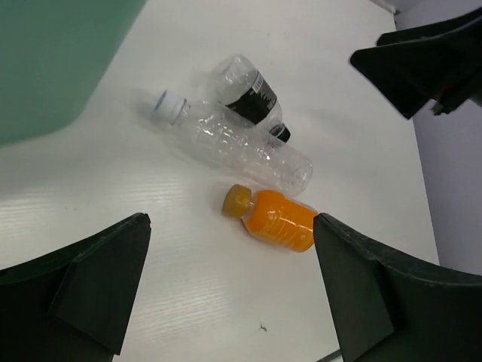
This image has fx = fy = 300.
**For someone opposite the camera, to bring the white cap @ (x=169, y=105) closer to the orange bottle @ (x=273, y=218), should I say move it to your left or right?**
left

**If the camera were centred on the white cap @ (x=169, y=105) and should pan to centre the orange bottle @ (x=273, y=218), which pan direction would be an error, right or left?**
left

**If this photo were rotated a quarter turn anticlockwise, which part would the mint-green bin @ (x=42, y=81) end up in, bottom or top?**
bottom

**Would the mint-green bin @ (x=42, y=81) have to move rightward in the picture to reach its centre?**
yes

